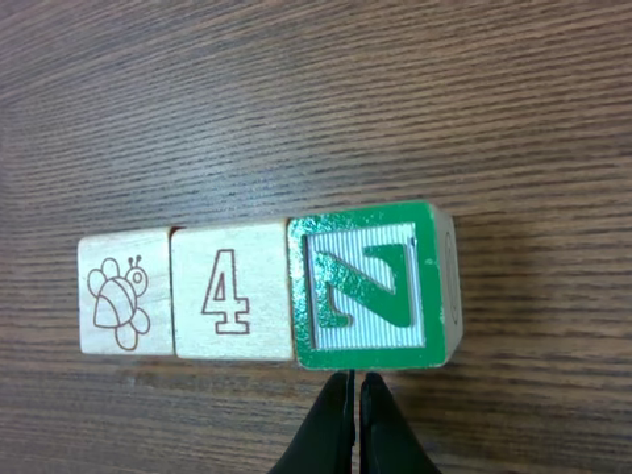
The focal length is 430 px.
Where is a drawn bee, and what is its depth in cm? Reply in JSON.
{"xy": [116, 290], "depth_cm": 10.2}
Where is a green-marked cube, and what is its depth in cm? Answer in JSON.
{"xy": [374, 254], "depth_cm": 8.1}
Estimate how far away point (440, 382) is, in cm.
10.4
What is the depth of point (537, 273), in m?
0.098
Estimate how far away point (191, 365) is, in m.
0.130
